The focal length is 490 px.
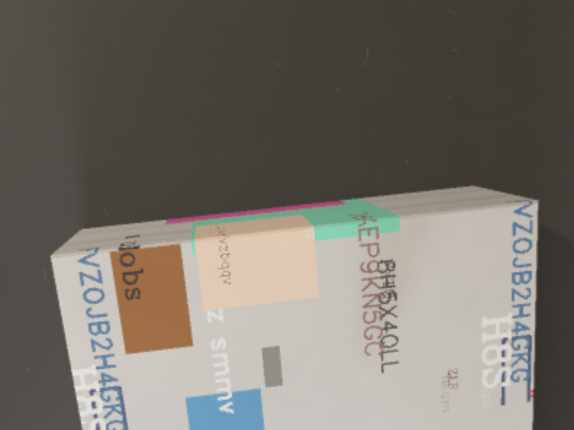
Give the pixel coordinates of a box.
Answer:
(319, 358)

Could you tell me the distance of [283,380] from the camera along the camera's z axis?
0.172 metres

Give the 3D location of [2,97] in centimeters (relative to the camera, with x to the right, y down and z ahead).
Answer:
(-10.9, -4.5, 17.8)

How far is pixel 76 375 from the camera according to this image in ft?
0.522

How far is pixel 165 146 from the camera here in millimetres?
192

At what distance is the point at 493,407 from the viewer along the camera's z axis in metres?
0.187

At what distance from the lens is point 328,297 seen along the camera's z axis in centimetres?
16.9

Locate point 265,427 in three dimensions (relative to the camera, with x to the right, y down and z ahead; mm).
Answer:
(-8, 76, 174)

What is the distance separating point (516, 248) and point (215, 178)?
0.112 meters

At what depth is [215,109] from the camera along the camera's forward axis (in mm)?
193

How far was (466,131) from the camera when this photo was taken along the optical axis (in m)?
0.212

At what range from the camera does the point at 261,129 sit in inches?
7.77
